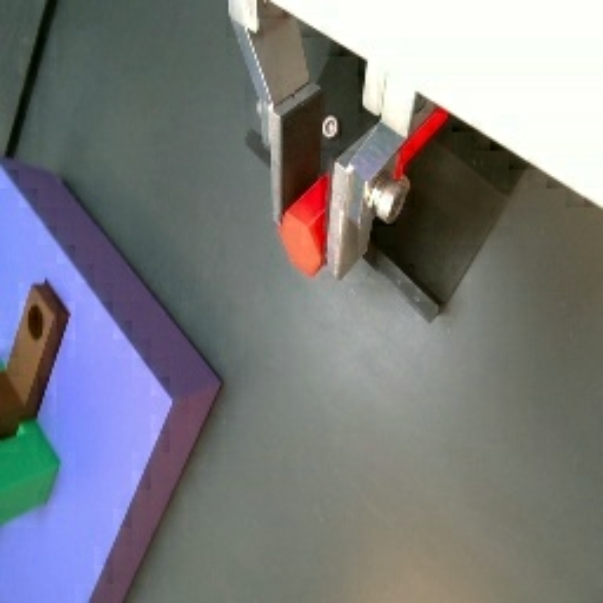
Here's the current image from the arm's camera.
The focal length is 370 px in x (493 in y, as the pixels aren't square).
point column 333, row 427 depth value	0.235 m.
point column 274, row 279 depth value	0.250 m.
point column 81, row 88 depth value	0.327 m.
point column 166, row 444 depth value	0.238 m.
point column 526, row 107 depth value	0.061 m.
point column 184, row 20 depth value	0.277 m.
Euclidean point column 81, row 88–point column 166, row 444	0.255 m.
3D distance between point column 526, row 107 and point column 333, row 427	0.194 m.
